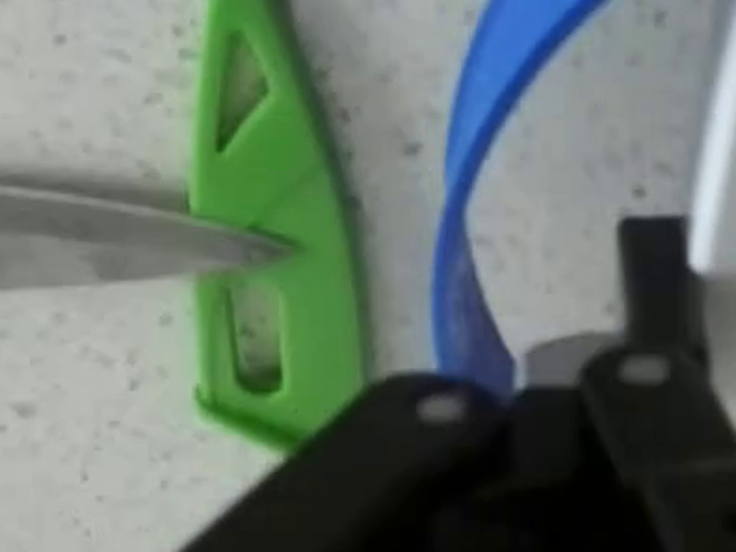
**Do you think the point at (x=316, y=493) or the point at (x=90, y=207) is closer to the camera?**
the point at (x=316, y=493)

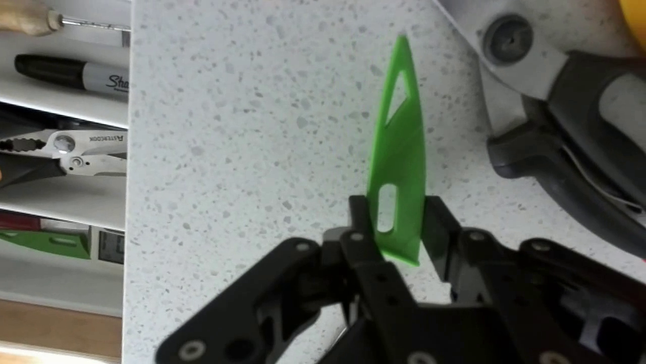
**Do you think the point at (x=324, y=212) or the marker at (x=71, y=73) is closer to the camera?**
the point at (x=324, y=212)

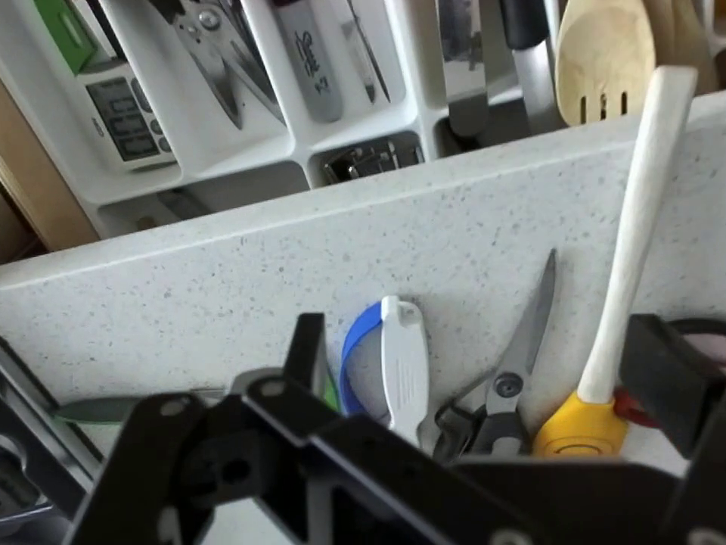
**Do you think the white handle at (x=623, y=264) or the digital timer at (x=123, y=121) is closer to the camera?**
the white handle

